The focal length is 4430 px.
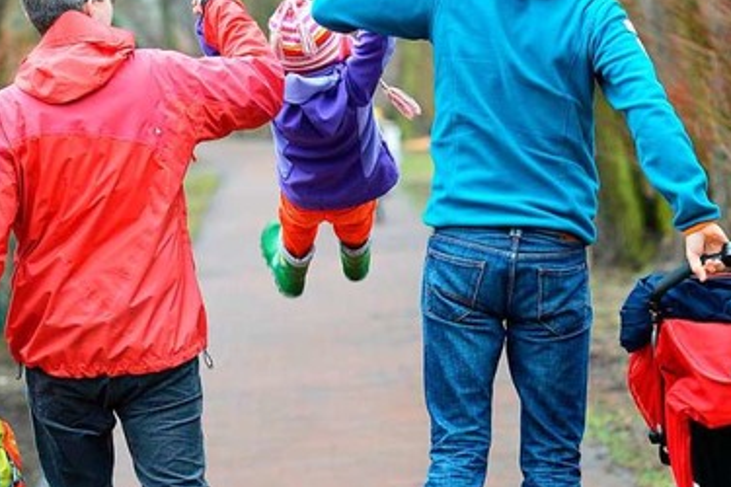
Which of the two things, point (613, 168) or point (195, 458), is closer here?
point (195, 458)

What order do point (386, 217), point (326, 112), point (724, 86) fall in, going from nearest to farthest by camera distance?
1. point (326, 112)
2. point (724, 86)
3. point (386, 217)

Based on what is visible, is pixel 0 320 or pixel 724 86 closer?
pixel 724 86

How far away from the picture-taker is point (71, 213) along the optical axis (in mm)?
11404

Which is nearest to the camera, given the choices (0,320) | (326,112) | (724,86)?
(326,112)

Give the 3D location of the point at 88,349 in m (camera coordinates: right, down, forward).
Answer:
(-0.71, 0.27, 11.41)

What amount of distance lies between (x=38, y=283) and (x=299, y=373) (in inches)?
830

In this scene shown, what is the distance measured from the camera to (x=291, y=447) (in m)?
25.6

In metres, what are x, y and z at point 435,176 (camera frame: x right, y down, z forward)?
(0.18, -0.17, 11.49)

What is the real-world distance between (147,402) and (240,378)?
2053cm

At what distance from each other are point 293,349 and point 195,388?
23818mm

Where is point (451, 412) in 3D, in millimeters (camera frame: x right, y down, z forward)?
(223, 438, 11486)

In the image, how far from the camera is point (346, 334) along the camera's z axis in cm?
3747

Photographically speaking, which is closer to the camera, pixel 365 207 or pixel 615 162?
pixel 365 207

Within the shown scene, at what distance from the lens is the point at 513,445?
81.3ft

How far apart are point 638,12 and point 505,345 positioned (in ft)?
57.0

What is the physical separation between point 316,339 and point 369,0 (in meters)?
25.4

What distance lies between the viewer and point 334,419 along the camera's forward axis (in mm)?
27605

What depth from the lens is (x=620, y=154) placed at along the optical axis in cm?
4267

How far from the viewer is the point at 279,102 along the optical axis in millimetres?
12064

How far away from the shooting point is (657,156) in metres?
10.8

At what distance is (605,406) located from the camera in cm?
2736

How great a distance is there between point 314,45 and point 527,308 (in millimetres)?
1670
